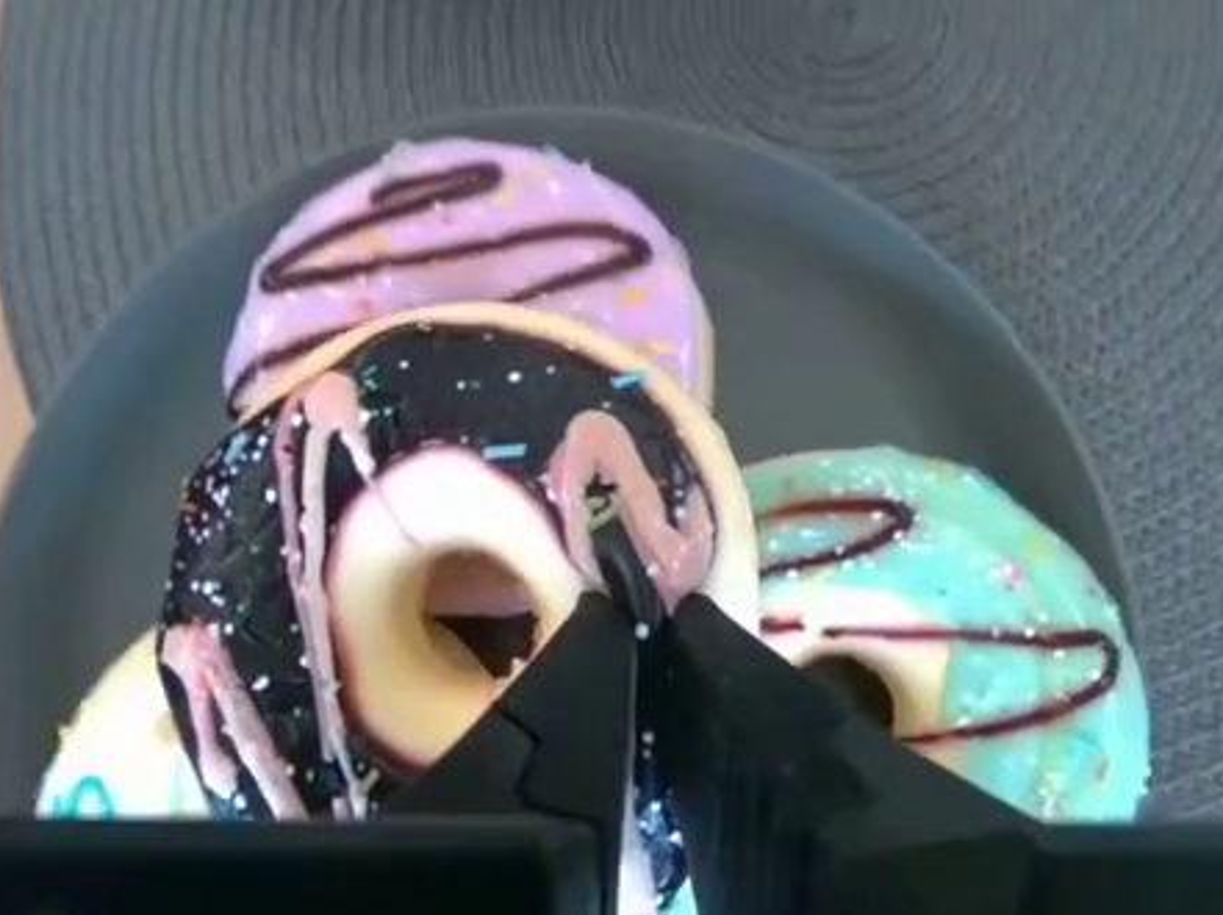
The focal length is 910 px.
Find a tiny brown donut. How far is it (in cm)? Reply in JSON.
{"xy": [472, 456], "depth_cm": 10.9}
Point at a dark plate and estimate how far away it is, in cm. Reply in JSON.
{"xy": [866, 347], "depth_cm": 16.3}
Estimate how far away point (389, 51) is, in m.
0.189
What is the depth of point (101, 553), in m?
0.169
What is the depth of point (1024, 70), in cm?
17.5
